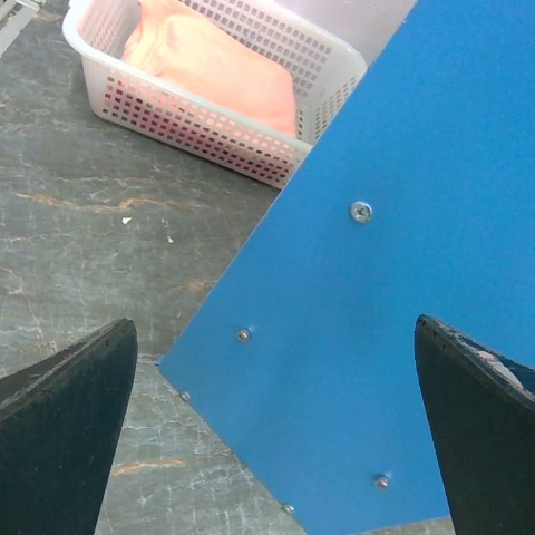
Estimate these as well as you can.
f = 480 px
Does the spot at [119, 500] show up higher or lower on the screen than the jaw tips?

Lower

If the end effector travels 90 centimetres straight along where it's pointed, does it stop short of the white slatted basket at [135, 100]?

No

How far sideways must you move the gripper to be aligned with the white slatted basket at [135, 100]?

5.7 inches to the left

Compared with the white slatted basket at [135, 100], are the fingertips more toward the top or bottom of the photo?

Bottom

